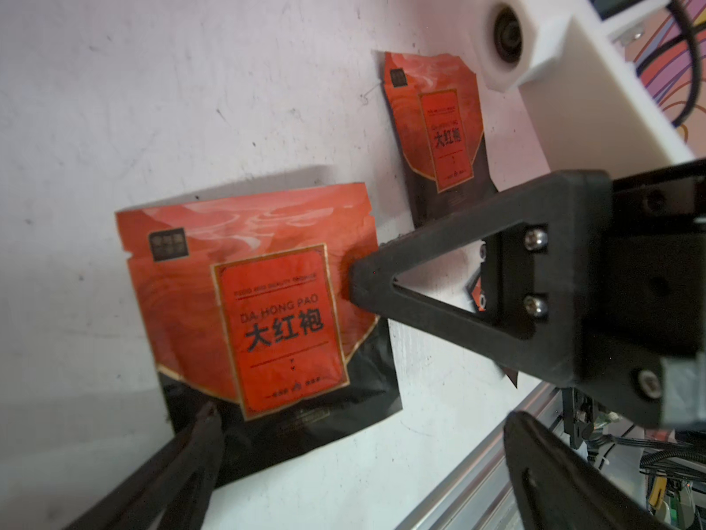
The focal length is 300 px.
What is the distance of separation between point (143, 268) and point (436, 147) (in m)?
0.14

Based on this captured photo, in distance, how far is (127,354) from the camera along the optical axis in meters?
0.09

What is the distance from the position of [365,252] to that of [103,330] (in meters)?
0.09

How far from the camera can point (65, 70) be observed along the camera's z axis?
0.08 m

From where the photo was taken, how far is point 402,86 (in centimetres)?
14.6

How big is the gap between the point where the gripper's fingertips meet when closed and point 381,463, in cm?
6.7

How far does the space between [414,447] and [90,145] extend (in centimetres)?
17.9

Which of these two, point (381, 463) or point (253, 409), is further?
point (381, 463)

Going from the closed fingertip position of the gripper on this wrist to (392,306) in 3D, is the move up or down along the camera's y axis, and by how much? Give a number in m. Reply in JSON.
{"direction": "up", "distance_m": 0.034}

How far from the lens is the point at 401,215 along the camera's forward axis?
0.502 ft

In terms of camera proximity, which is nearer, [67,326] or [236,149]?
[67,326]

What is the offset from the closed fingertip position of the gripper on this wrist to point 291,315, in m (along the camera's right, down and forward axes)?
(-0.025, -0.032, 0.012)

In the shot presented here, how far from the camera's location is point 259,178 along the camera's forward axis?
10.8 cm

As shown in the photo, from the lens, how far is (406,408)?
15.7 cm

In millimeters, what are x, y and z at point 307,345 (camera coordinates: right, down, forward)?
(-17, 28, 112)

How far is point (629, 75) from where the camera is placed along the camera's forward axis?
9.7 centimetres

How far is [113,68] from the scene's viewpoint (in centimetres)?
8.3

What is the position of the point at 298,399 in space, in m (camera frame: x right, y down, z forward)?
(-0.020, 0.047, 0.112)

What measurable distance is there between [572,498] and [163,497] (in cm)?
9.3

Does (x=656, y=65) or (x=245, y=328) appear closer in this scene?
(x=245, y=328)

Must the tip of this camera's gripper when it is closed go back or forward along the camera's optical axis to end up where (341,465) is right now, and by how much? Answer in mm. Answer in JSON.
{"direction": "forward", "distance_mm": 37}

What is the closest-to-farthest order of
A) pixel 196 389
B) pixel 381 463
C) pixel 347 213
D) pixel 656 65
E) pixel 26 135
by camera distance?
pixel 26 135, pixel 196 389, pixel 347 213, pixel 381 463, pixel 656 65

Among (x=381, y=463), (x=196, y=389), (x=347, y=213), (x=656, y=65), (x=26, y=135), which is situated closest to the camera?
(x=26, y=135)

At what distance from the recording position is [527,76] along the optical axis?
121mm

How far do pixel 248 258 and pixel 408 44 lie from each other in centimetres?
13.6

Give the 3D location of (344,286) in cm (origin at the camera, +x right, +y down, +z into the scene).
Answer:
(-0.3, 0.8, 11.8)

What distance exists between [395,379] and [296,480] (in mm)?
55
